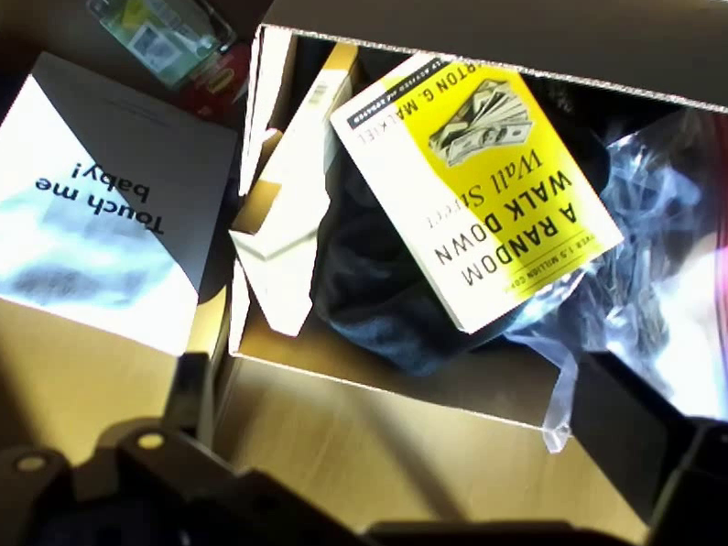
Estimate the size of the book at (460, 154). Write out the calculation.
Actual size: about 21.0 cm
Edges: (403, 62), (543, 287)
Size in the image = sqrt((543 - 403)^2 + (287 - 62)^2) = 265 px
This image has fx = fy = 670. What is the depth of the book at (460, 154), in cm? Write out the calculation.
Distance from the camera = focal length * actual size / size in the image = 670 * 21.0 / 265 = 53.1 cm
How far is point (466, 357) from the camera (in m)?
0.69
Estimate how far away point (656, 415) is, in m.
0.13
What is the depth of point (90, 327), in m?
0.61
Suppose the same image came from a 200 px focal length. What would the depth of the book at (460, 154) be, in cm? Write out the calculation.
Distance from the camera = focal length * actual size / size in the image = 200 * 21.0 / 265 = 15.8 cm
